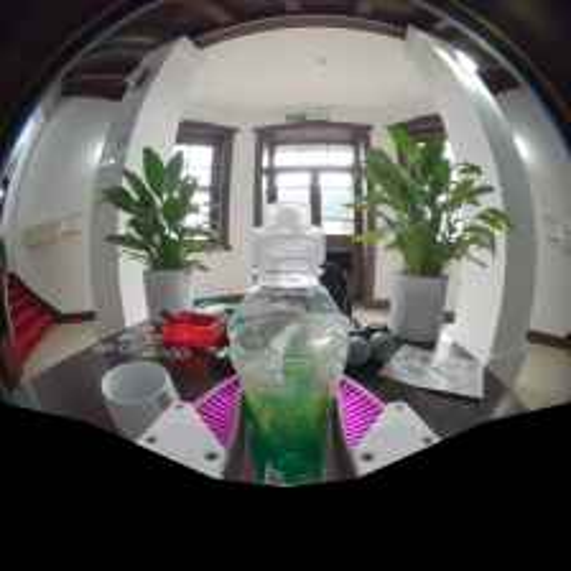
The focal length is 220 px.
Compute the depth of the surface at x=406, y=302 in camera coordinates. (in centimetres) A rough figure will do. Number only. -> 46
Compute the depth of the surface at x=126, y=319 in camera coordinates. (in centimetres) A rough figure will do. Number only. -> 108
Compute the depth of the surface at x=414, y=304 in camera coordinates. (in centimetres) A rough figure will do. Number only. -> 45
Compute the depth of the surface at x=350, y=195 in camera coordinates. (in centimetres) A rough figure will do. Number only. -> 325
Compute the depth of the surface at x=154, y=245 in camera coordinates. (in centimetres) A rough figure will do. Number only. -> 55
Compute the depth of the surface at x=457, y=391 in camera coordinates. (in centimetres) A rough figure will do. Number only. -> 24
